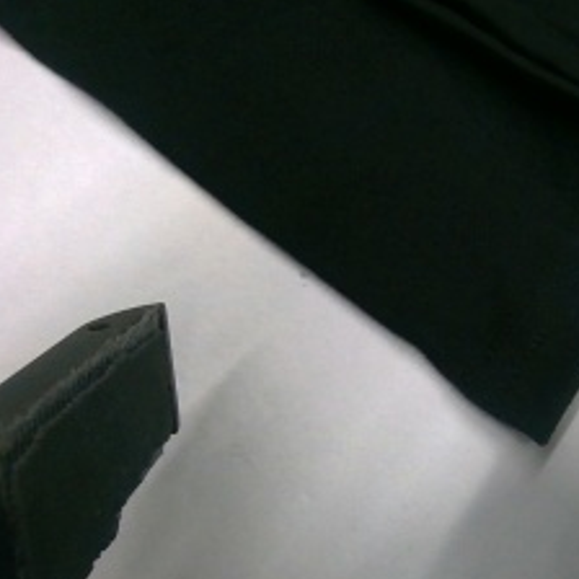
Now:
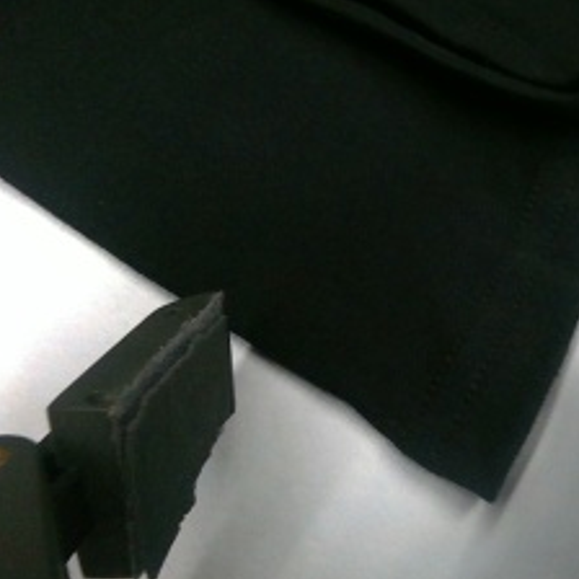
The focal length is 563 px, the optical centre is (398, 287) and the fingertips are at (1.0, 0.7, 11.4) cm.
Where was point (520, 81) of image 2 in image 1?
out of view
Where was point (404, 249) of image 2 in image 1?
[474, 224]
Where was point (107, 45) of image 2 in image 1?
[220, 18]
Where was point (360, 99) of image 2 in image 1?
[440, 91]
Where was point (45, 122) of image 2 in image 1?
[162, 77]
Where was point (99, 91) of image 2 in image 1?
[211, 57]
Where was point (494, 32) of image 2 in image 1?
[564, 48]
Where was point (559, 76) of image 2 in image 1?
out of view
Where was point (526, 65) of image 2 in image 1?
out of view
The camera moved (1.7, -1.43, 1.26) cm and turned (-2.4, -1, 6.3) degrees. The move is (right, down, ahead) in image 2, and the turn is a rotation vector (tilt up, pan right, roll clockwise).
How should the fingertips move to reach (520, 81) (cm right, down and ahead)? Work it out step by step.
In image 1: out of view, so can't triangulate
Depth by eye ≈ 12.7 cm
Right of the camera = (x - centre x) · depth / focal length = (520 - 398) · 12.7 / 563 = 2.8 cm
Down from the camera = (y - centre y) · depth / focal length = (81 - 287) · 12.7 / 563 = -4.6 cm
Offset = (right, down, depth) - fingertips = (2.8, -4.6, 12.7) - (1.0, 0.7, 11.4) = (1.8, -5.3, 1.3) cm
Between the fingers? no
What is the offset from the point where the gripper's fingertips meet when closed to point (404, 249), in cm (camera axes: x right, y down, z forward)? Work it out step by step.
In image 1: (474, 224)
Lens distortion: small
Without the rotation = (474, 224) rotated by (2.4, 1, -6.3) degrees = (476, 191)
Parallax in x = 476 - 404 = 72 px
Pixels from centre = 476 - 398 = 78 px
Depth = (focal length · move right - pixels from centre · move ahead) / parallax = (563 · 1.7 - 78 · 1.26) / 72 = (957.1 - 98.28) / 72 = 858.82 / 72 = 11.9 cm
Right of the camera = (x - centre x) · depth / focal length = (404 - 398) · 11.9 / 563 = 0.1 cm
Down from the camera = (y - centre y) · depth / focal length = (249 - 287) · 11.9 / 563 = -0.8 cm
Offset = (right, down, depth) - fingertips = (0.1, -0.8, 11.9) - (1.0, 0.7, 11.4) = (-0.9, -1.5, 0.5) cm
Between the fingers? maybe
